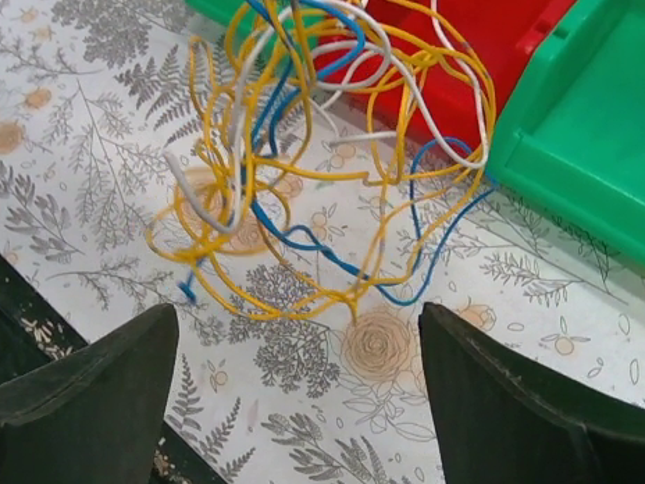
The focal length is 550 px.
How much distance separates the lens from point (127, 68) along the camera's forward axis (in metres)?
0.41

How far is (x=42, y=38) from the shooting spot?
1.438 ft

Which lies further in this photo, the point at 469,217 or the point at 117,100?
the point at 117,100

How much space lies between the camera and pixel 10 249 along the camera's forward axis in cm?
36.2

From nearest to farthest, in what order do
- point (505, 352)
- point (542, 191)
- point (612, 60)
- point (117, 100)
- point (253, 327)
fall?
point (505, 352) < point (542, 191) < point (253, 327) < point (612, 60) < point (117, 100)

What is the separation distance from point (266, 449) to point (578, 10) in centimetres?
27.7

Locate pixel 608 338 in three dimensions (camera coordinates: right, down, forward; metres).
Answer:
(0.150, 0.051, 0.290)

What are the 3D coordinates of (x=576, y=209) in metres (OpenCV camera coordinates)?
(0.130, -0.017, 0.284)

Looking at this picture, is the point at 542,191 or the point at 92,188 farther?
the point at 92,188

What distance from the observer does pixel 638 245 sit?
27.2 centimetres

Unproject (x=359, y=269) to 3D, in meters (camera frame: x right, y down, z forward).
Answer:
(0.021, 0.016, 0.324)

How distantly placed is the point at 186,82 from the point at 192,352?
0.20 m

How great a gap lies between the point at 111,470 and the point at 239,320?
0.22 metres

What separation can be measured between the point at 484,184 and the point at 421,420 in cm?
14.4

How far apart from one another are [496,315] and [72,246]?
0.27 m

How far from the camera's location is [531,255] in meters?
0.31

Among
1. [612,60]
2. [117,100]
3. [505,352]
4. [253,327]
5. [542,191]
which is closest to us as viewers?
[505,352]

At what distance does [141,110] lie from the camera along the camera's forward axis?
0.39m

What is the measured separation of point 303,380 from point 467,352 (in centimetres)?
20.4

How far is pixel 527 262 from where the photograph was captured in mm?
312

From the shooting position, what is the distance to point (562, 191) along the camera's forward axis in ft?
0.94

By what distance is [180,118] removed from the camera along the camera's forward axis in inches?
15.17

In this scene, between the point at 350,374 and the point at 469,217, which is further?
the point at 469,217
